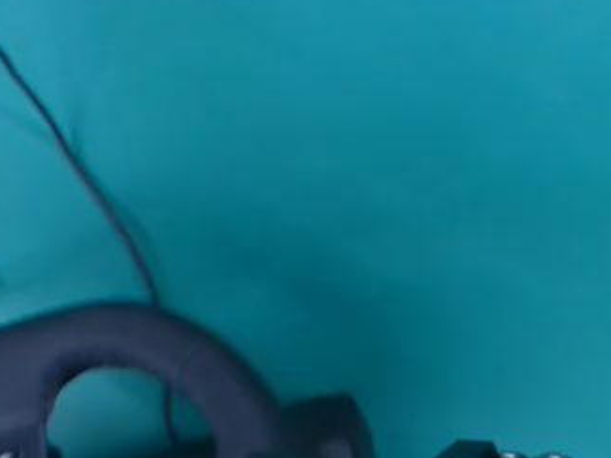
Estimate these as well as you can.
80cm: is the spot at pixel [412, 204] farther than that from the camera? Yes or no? no
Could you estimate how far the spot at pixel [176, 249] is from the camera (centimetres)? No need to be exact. 49cm
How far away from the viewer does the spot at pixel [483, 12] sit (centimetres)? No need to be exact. 43cm
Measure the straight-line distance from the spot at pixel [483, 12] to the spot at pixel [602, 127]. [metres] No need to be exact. 0.09m
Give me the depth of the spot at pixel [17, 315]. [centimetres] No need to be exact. 51cm
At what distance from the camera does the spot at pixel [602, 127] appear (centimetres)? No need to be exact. 44cm
